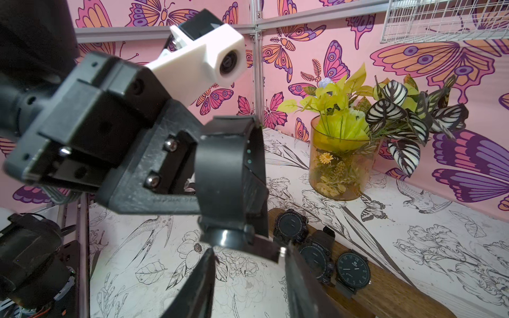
Question: I want to know the distance between the gripper fingertips and the wooden stand located at (x=389, y=298). Answer in mm. No need to be exact.
Answer: About 232 mm.

Question: How much should the end effector move right or left, up or down, and forward or back to get to the black watch located at (x=354, y=274)? Answer in mm. No need to be exact.
Answer: 135 mm right, 145 mm down, 83 mm forward.

